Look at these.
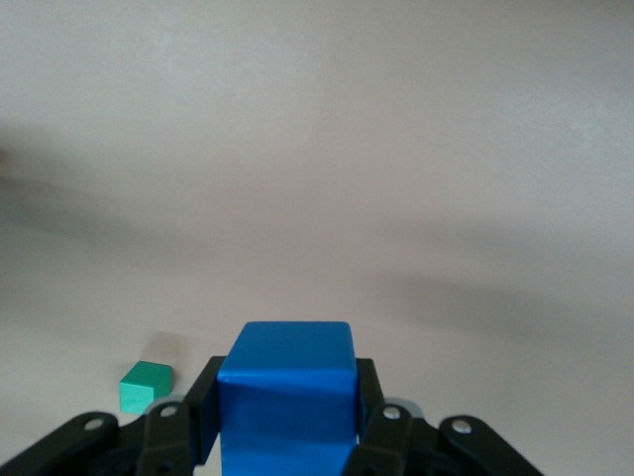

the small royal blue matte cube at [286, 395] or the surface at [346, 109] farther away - The surface at [346, 109].
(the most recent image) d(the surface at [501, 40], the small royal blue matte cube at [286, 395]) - 42.9 cm.
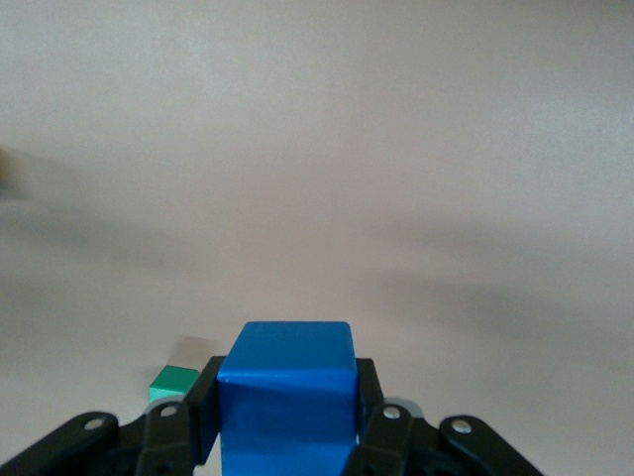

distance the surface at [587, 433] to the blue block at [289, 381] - 59.2 cm.
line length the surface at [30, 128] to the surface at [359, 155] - 40.4 cm.
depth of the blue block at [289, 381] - 12.9 cm.
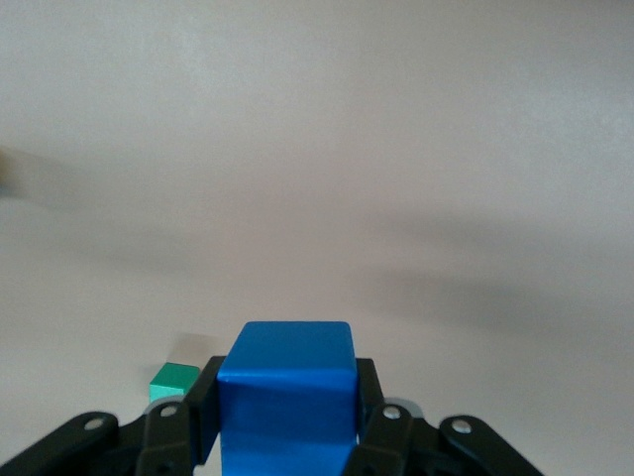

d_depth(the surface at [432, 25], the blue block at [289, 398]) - 27.5 cm.
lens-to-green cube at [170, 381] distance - 51.2 cm.
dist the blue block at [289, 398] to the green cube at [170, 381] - 44.9 cm.
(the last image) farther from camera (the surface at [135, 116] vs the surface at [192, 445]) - The surface at [135, 116].
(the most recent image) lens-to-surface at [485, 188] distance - 44.6 cm.
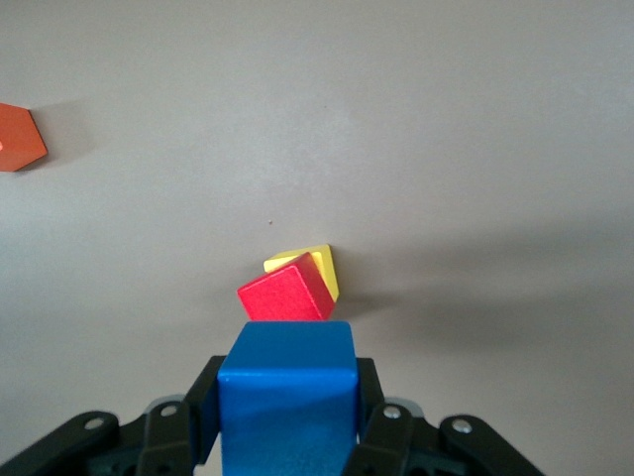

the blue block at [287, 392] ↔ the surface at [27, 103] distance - 42.8 cm.
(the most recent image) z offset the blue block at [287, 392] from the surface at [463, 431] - 2.4 cm.
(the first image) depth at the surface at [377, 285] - 48.5 cm.
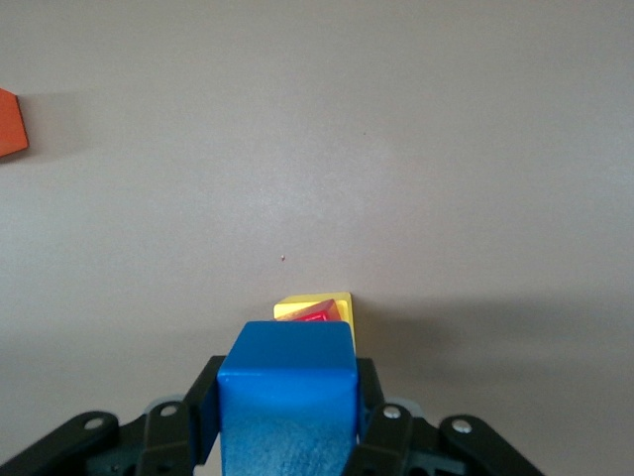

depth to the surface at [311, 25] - 30.1 cm.
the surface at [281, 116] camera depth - 30.3 cm.
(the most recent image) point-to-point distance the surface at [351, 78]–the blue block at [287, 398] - 24.9 cm.
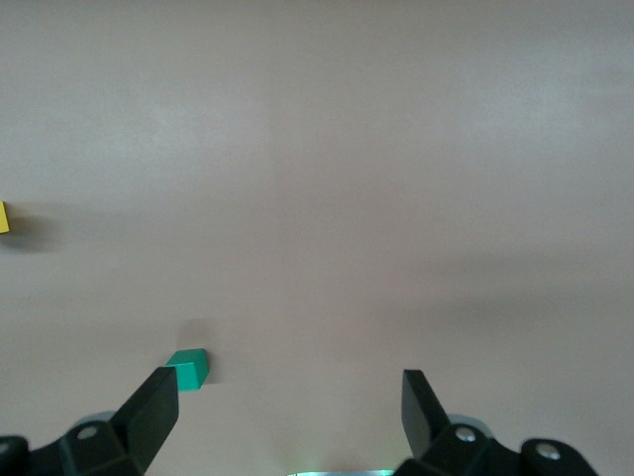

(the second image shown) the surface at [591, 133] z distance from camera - 42.3 cm.
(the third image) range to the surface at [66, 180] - 47.8 cm.
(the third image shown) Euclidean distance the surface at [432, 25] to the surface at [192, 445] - 43.9 cm.
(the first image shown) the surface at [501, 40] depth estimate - 40.0 cm.
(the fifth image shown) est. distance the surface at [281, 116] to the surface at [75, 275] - 21.7 cm.
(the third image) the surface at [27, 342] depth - 55.1 cm.
